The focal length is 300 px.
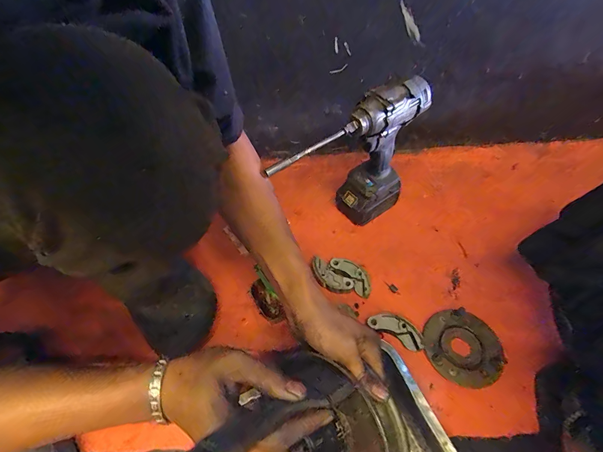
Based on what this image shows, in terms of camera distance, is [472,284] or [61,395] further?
[472,284]

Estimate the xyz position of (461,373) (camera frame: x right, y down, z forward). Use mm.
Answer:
(226, 209, 421)

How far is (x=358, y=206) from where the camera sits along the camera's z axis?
0.559 meters

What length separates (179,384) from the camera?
0.782 ft

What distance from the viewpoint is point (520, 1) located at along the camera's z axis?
0.405 metres

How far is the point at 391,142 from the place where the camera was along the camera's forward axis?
1.633 ft

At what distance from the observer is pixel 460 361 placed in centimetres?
43.1

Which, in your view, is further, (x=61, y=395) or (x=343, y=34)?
(x=343, y=34)

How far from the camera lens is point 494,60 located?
56.3 centimetres

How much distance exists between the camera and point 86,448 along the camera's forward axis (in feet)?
1.291

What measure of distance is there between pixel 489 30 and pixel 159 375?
0.677 meters

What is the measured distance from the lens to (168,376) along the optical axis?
24.4 cm

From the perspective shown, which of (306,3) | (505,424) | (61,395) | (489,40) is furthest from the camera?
(489,40)

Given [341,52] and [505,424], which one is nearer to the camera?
[505,424]

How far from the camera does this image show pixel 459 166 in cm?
67.5

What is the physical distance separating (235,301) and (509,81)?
0.682 meters

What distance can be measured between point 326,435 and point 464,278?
0.361 metres

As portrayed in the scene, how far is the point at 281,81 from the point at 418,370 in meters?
0.543

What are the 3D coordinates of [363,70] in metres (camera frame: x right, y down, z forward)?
(0.114, -0.287, 0.548)

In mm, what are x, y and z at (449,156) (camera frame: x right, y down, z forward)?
(338, -157, 676)

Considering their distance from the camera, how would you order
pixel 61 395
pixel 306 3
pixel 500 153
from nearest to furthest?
pixel 61 395 → pixel 306 3 → pixel 500 153

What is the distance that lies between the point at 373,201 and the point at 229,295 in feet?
1.023

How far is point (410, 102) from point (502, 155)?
0.395 meters
